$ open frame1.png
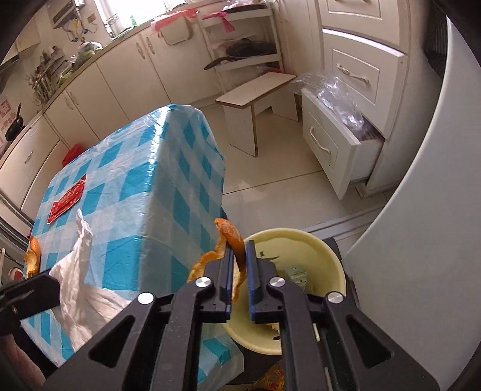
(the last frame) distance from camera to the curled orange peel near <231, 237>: 113 mm.
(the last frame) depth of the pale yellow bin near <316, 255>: 311 mm.
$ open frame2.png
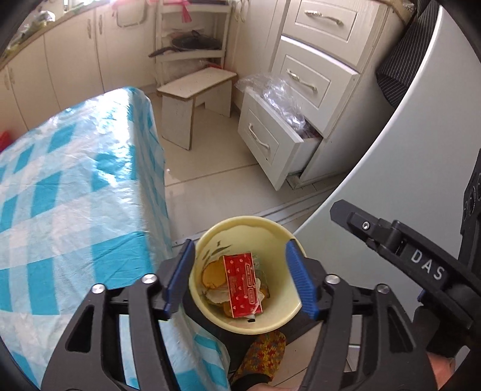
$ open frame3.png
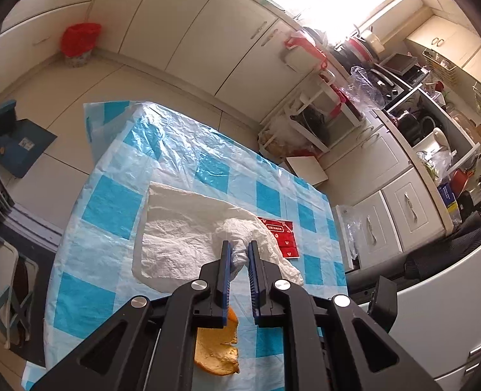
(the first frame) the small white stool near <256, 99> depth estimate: 628 mm.
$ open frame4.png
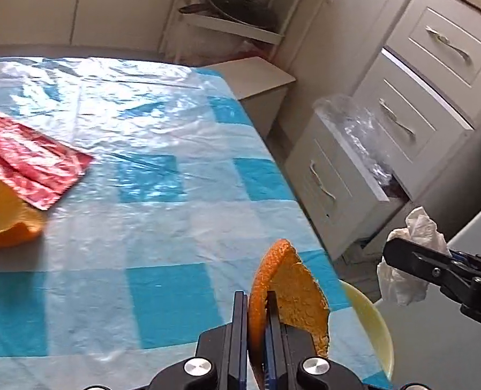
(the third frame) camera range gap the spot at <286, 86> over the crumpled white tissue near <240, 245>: 944 mm.
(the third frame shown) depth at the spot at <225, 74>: 1027 mm.
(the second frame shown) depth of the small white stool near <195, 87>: 626 mm.
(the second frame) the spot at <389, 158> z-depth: 202 mm.
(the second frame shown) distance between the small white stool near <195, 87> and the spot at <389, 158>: 685 mm.
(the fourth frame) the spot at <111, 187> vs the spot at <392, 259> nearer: The spot at <392, 259>.
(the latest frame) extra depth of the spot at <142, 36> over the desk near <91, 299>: 996 mm.
